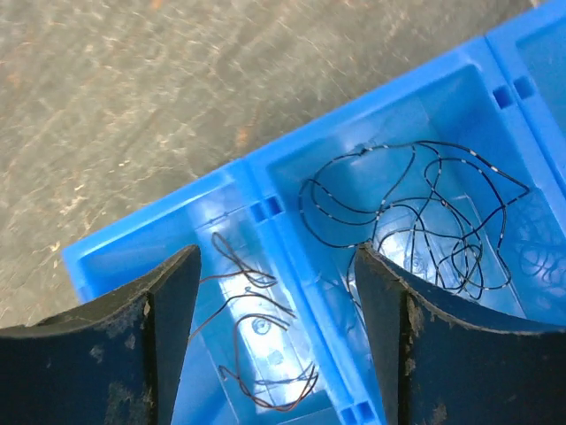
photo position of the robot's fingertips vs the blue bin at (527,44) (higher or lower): lower
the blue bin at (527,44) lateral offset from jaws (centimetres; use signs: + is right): 14.1
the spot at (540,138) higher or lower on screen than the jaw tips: higher
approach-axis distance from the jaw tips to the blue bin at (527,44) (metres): 0.112
